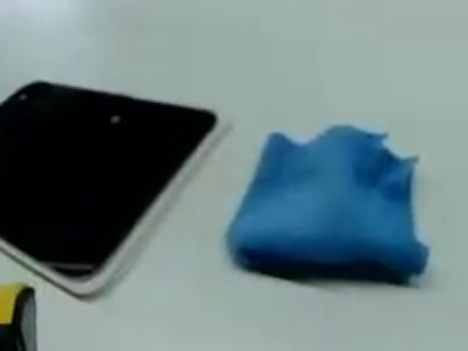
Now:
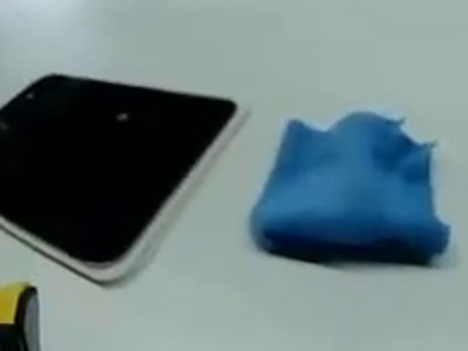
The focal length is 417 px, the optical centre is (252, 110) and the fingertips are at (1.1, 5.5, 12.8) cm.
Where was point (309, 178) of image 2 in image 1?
[286, 194]
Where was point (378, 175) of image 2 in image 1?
[358, 192]
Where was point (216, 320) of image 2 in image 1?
[192, 335]
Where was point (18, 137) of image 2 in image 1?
[6, 142]
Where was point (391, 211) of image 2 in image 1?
[370, 231]
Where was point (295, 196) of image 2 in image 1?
[272, 213]
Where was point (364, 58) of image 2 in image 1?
[350, 68]
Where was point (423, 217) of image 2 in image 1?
[402, 237]
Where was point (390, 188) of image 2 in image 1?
[369, 206]
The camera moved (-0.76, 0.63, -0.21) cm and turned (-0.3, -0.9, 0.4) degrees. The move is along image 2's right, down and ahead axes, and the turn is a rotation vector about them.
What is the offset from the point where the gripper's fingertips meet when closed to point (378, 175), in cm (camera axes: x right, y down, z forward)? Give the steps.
Same point in image 1: (358, 192)
Lens distortion: too large to triangulate
Depth ≈ 20.4 cm
Right of the camera ≈ 6.4 cm
Down from the camera ≈ 3.3 cm
Offset = (right, down, depth) − fingertips = (6.4, 3.3, 20.4) − (1.1, 5.5, 12.8) = (5.3, -2.2, 7.6) cm
Between the fingers? no
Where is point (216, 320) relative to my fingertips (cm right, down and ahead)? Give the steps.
Same point in image 1: (192, 335)
Lens distortion: too large to triangulate
Depth ≈ 16.8 cm
Right of the camera ≈ -1.6 cm
Down from the camera ≈ 9.4 cm
Offset = (right, down, depth) − fingertips = (-1.6, 9.4, 16.8) − (1.1, 5.5, 12.8) = (-2.7, 3.9, 4.0) cm
Between the fingers? no
